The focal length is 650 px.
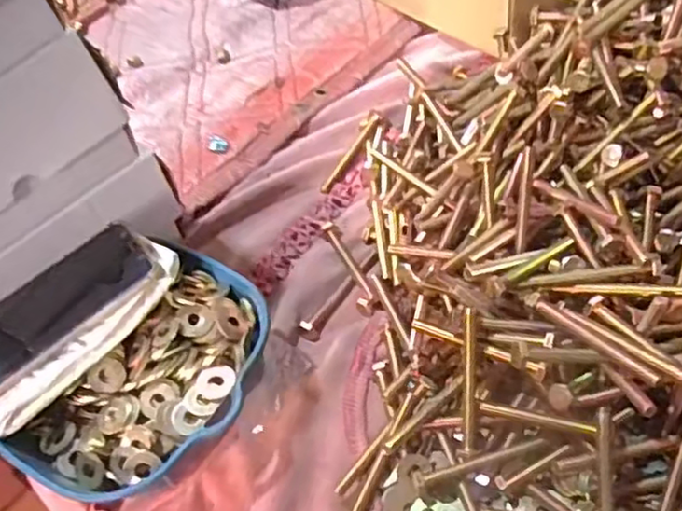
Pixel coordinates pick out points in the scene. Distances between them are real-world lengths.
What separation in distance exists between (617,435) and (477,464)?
97mm

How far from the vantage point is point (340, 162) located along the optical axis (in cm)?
66.2

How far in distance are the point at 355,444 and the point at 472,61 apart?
46.9 centimetres

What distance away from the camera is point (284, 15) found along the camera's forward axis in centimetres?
83.9

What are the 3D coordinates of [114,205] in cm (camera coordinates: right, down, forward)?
(-17.4, -3.6, 54.3)

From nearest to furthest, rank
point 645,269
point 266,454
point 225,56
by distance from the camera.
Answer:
1. point 645,269
2. point 266,454
3. point 225,56

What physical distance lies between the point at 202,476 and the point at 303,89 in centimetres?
44.4

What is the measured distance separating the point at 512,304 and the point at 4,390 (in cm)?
34.9

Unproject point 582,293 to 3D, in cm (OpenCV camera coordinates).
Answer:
(17.0, 2.6, 44.1)

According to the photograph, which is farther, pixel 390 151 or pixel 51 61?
pixel 390 151

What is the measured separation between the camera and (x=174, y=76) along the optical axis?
31.13 inches

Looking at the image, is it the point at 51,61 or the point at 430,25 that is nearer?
the point at 51,61

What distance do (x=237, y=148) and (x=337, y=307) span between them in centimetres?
23.6

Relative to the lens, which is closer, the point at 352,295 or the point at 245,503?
the point at 245,503

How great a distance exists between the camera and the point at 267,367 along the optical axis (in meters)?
0.490

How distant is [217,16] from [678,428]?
71.1 centimetres

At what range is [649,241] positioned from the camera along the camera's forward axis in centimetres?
48.2

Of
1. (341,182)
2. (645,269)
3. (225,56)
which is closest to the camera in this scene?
(645,269)

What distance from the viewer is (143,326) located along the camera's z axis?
0.480 metres

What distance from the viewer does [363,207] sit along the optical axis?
2.067 ft

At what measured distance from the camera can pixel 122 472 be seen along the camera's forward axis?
0.431m

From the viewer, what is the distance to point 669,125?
534mm

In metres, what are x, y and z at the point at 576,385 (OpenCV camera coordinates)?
(0.162, 0.090, 0.428)
